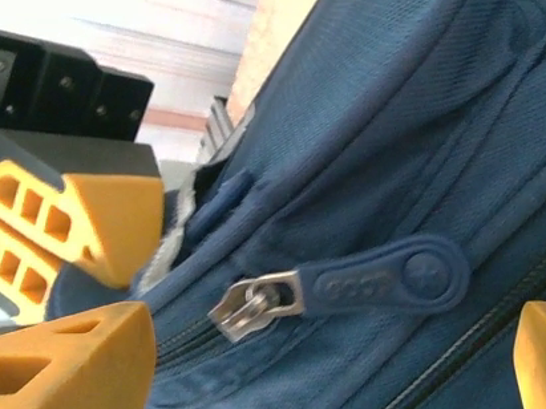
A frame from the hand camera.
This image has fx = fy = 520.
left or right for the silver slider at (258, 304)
left
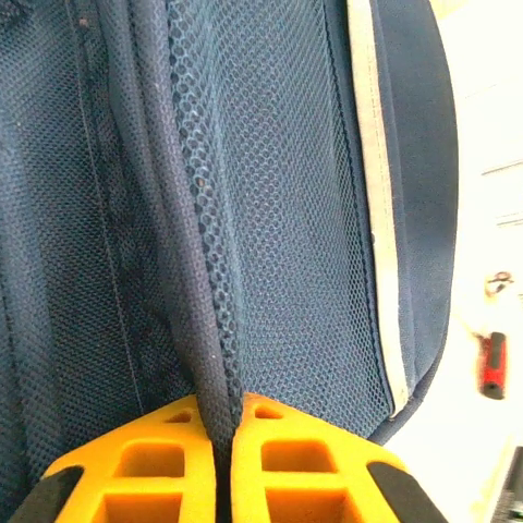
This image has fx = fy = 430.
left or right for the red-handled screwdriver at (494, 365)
right
